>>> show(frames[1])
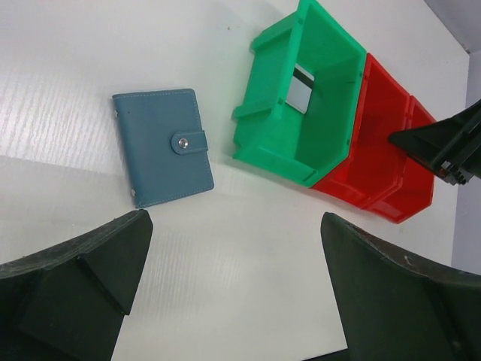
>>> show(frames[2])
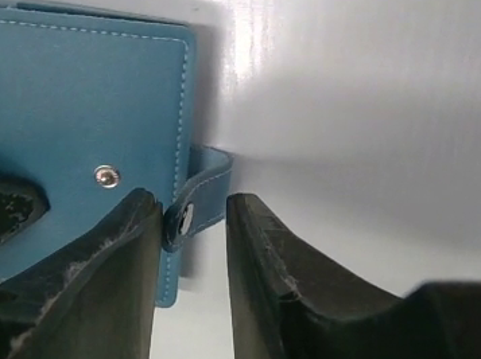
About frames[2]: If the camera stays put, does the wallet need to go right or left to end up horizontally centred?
right
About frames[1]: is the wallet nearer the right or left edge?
left
